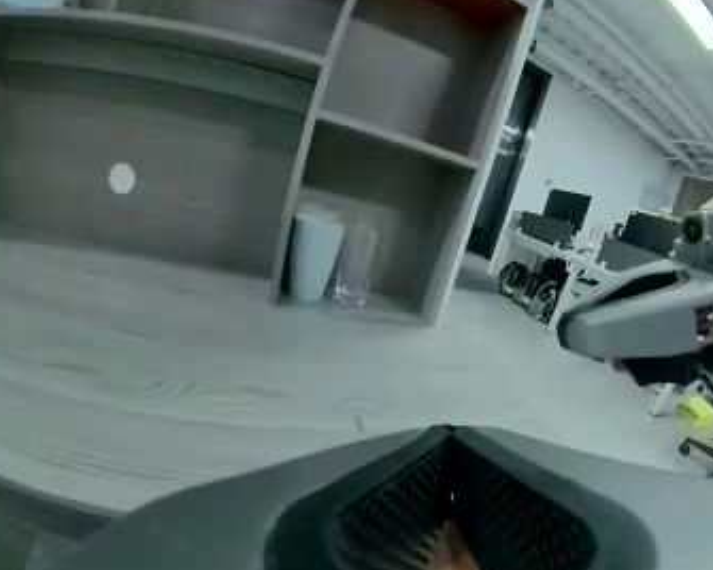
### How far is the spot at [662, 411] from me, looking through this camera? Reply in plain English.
The spot at [662, 411] has a depth from the camera of 1519 mm.

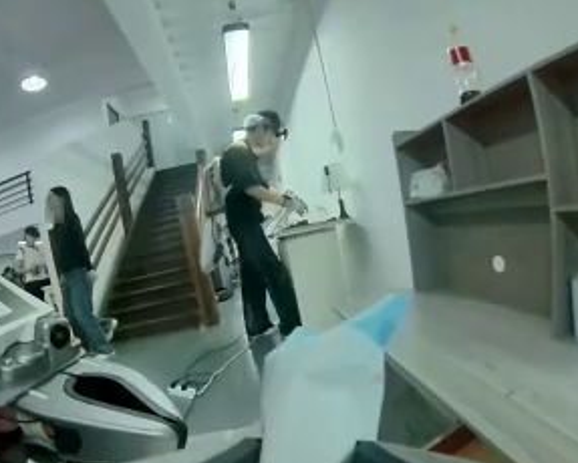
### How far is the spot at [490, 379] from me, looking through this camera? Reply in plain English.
The spot at [490, 379] has a depth from the camera of 419 mm.

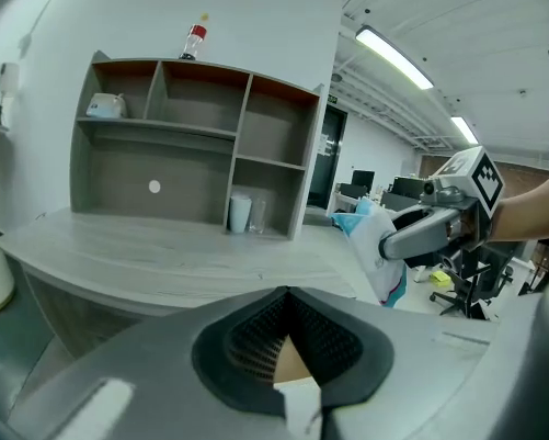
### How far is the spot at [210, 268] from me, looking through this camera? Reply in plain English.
The spot at [210, 268] has a depth from the camera of 386 mm.

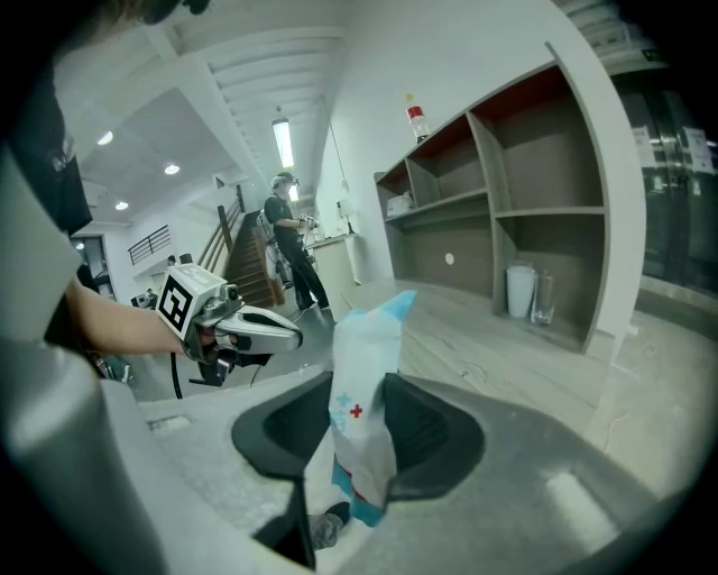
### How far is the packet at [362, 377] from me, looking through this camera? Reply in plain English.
The packet at [362, 377] has a depth from the camera of 93 mm.

